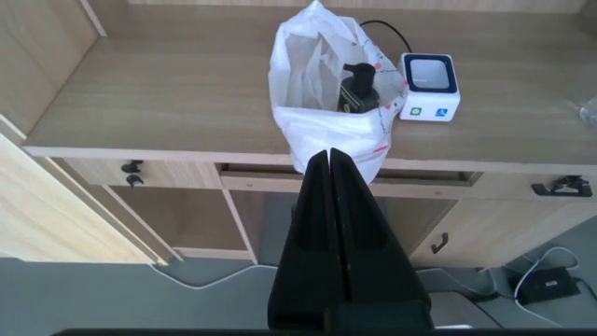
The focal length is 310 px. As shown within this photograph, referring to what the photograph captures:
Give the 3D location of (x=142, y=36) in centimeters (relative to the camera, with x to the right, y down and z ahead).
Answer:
(-33.9, -30.5, 68.3)

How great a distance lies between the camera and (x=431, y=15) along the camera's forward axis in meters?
0.73

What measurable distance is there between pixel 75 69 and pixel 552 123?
2.964ft

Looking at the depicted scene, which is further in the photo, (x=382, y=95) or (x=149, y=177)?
(x=149, y=177)

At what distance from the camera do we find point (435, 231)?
75.4cm

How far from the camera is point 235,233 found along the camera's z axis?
1019 mm

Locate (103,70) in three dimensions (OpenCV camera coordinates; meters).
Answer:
(-0.383, -0.208, 0.616)

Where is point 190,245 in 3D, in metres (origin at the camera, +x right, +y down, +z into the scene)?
(-0.336, 0.221, 0.993)

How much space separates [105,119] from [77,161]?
3.69 inches

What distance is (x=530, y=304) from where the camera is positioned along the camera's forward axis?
1003mm

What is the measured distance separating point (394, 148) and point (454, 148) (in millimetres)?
102

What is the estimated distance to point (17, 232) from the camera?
827 mm

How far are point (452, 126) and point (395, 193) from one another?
0.521 feet

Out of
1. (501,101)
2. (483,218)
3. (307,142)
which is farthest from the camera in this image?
(483,218)

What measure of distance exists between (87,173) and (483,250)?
96.8 centimetres

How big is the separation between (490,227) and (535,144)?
0.27 m

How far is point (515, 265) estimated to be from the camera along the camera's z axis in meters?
1.07

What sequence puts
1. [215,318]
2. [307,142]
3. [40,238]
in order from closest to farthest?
[307,142], [40,238], [215,318]

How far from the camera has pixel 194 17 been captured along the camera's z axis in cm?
73.1

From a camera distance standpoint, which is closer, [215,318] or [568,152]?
[568,152]

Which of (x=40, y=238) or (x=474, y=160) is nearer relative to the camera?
(x=474, y=160)

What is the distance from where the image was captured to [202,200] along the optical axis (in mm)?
1085

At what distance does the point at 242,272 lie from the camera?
1071mm
